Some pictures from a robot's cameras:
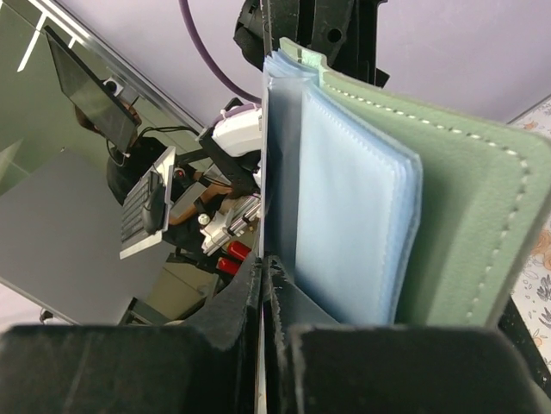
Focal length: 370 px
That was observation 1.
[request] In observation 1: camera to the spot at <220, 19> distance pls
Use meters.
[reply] ~0.68 metres
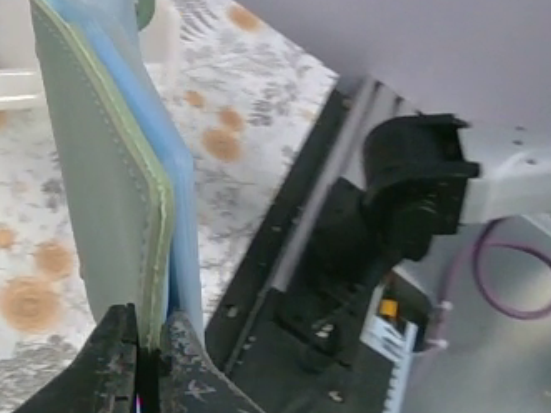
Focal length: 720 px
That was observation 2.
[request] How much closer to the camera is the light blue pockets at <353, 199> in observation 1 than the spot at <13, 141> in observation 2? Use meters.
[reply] 0.43 metres
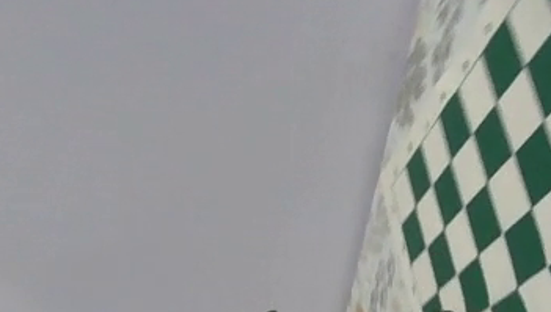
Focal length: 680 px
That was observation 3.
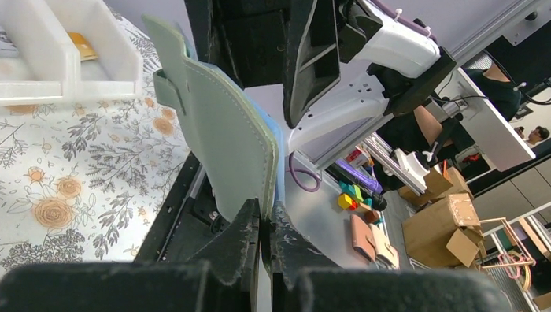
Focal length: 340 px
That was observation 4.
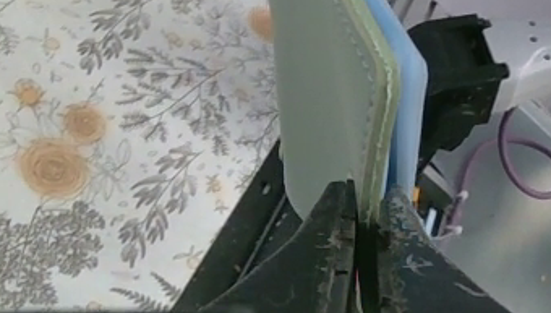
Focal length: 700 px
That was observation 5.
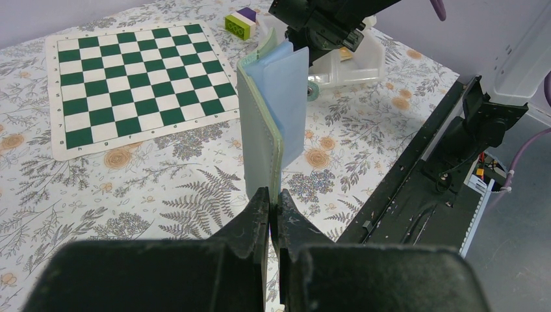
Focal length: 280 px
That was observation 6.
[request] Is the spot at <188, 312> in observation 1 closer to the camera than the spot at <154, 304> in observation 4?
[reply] no
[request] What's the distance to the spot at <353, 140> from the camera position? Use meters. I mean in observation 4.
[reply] ~0.89 metres
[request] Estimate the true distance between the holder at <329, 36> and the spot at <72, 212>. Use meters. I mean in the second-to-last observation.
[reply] ~0.34 metres
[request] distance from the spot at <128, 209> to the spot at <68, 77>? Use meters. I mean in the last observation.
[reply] ~0.31 metres
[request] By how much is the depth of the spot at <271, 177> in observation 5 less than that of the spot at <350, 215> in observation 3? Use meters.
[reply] 0.11 metres
